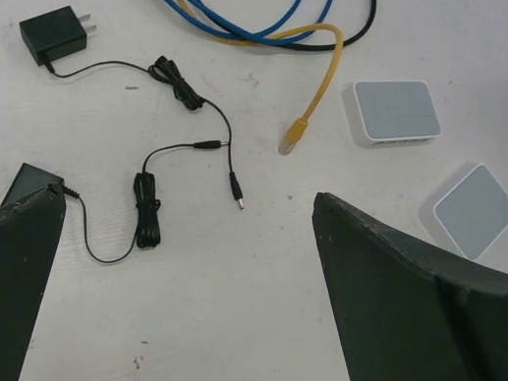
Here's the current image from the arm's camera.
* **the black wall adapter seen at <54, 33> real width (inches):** 2.1
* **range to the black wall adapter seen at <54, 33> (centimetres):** 37.3
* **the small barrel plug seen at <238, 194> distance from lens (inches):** 15.6
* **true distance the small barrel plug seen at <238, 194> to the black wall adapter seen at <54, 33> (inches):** 8.6
